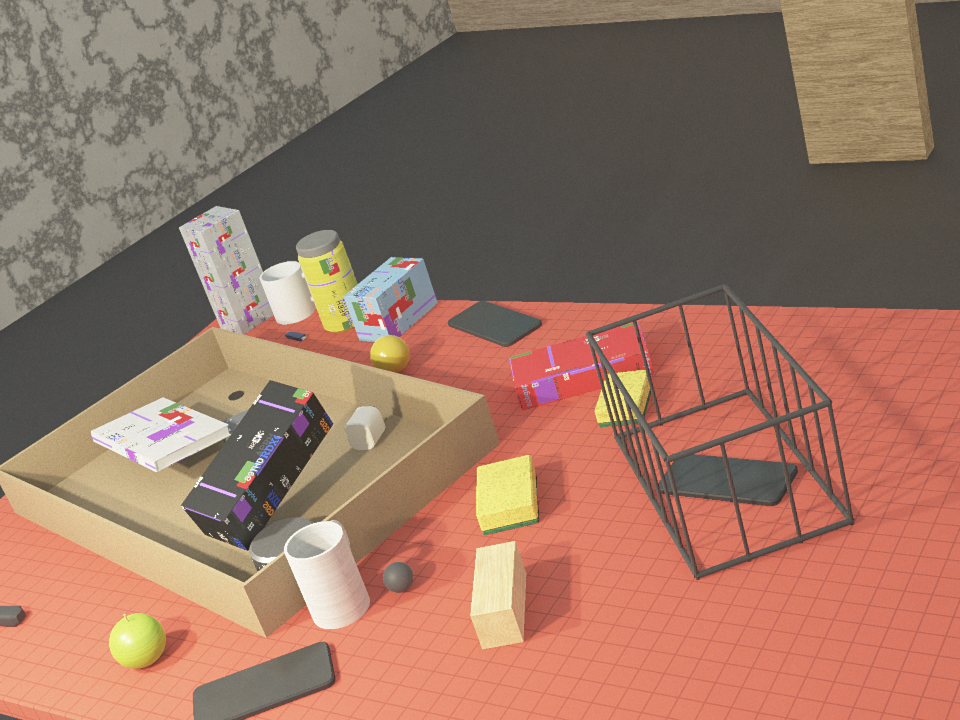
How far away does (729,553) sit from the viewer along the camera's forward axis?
150.1 centimetres

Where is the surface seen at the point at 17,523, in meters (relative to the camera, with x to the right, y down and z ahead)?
(-0.646, 0.228, 1.989)

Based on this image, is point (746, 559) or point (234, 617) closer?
point (746, 559)

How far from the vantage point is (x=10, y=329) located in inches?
172.42

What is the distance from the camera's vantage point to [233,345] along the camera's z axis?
7.132 feet

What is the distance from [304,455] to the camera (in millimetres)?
1768

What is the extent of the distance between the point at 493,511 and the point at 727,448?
0.935ft

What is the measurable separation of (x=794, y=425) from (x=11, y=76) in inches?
131.98

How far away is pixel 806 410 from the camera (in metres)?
1.412

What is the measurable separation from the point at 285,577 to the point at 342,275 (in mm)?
697

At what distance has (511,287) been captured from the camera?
3654mm

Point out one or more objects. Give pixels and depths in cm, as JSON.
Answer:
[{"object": "box", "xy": [391, 299], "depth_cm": 214.0}, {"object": "phone", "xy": [495, 323], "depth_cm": 209.4}]

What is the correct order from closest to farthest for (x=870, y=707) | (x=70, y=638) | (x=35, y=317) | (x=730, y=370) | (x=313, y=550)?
1. (x=870, y=707)
2. (x=313, y=550)
3. (x=70, y=638)
4. (x=730, y=370)
5. (x=35, y=317)

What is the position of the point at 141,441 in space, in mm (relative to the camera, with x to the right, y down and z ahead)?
(-465, 112, 1957)

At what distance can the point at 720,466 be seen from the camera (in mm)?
1626

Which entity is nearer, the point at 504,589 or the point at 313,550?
the point at 504,589

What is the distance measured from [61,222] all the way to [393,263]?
2626mm

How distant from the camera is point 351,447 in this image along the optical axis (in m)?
1.908
